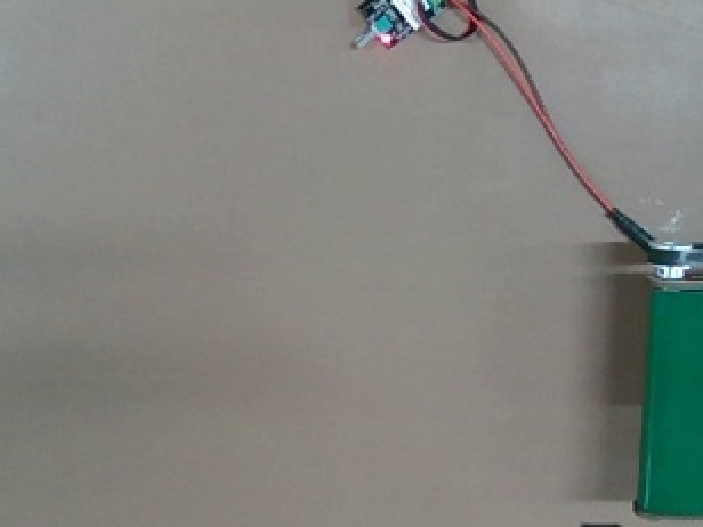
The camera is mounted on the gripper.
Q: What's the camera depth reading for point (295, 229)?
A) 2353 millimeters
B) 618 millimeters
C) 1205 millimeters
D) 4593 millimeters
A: B) 618 millimeters
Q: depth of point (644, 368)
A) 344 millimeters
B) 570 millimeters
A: B) 570 millimeters
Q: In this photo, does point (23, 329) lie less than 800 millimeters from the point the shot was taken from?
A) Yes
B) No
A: A) Yes
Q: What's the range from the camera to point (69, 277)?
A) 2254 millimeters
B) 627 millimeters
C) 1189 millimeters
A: B) 627 millimeters
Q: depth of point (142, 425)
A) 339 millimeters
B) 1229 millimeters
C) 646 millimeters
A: C) 646 millimeters
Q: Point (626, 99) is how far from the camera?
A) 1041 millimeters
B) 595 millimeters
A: B) 595 millimeters
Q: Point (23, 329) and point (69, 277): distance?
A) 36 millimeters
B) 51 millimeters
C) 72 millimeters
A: B) 51 millimeters
